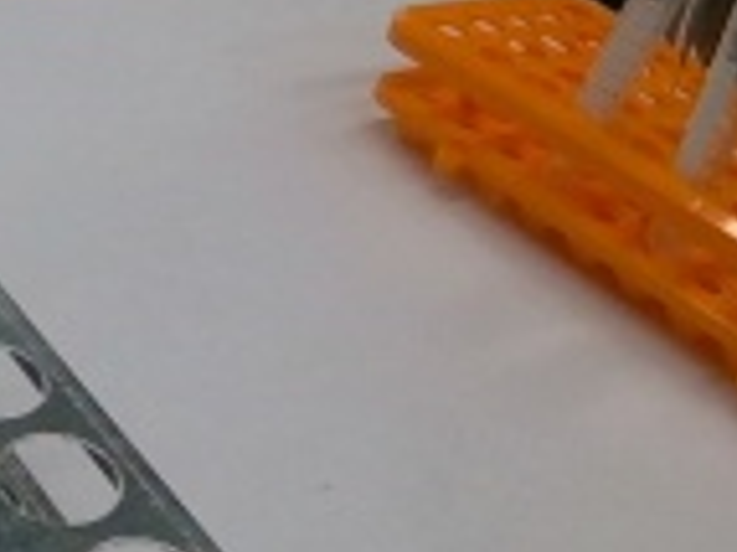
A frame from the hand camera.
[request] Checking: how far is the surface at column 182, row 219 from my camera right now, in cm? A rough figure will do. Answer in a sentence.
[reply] It's roughly 37 centimeters from the lens.
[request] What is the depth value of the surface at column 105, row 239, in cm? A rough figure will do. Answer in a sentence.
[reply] I'd say 35 centimeters.
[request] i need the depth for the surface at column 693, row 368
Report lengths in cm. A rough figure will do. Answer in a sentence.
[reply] I'd say 39 centimeters.
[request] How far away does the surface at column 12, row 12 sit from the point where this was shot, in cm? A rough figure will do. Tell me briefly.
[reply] About 46 centimeters from the camera.
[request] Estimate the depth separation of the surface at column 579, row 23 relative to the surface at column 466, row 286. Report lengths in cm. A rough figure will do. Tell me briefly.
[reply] Close to 11 centimeters.
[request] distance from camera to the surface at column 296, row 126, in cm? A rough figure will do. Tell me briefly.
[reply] Around 45 centimeters.
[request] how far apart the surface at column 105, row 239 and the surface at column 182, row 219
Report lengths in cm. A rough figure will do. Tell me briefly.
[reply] 3 centimeters or so.
